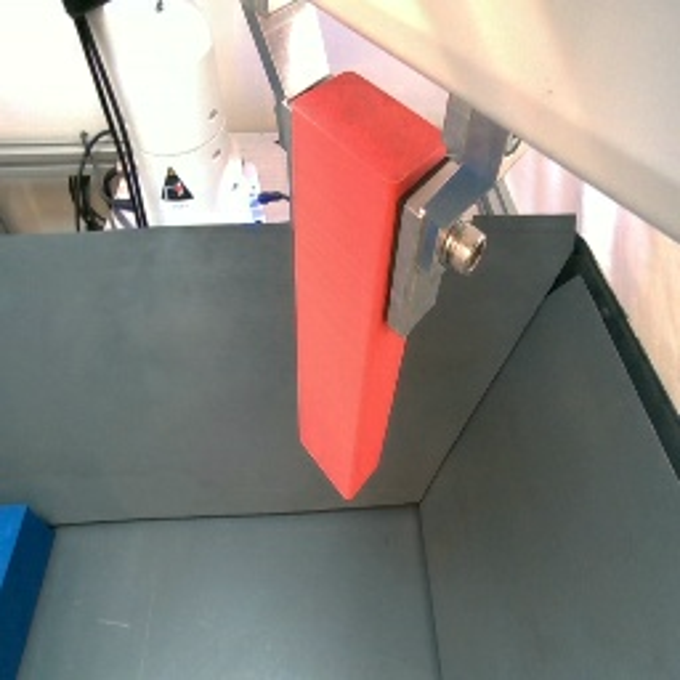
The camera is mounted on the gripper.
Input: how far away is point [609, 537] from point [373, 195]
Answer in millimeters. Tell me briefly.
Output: The distance is about 281 millimetres.
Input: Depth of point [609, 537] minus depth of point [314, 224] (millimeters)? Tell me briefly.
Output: Point [609, 537] is farther by 146 millimetres.
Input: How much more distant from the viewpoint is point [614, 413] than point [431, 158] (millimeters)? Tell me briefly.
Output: 197 millimetres behind.
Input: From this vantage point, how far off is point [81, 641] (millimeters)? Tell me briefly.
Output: It's roughly 352 millimetres from the lens.
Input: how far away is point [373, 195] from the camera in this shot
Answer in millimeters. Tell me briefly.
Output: Close to 113 millimetres.
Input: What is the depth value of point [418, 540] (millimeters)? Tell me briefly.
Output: 397 millimetres, roughly.
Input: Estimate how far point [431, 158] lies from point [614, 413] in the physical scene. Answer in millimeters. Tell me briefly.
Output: 281 millimetres
